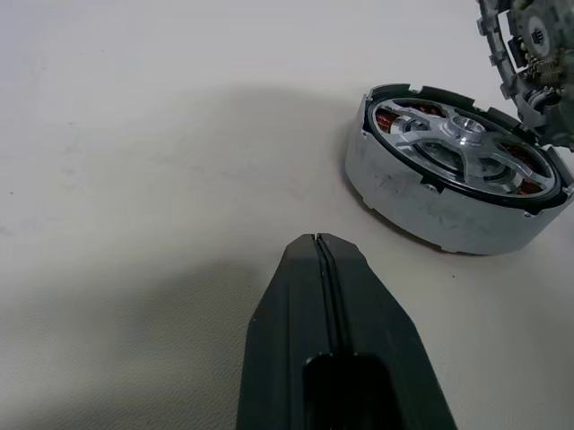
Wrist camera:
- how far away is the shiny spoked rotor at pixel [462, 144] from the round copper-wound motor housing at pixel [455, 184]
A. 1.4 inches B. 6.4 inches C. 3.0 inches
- A
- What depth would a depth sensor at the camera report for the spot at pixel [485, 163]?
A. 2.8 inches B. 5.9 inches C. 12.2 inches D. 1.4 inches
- B
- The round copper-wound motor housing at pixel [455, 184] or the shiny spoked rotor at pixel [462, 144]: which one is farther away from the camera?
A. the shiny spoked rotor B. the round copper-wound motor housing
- A
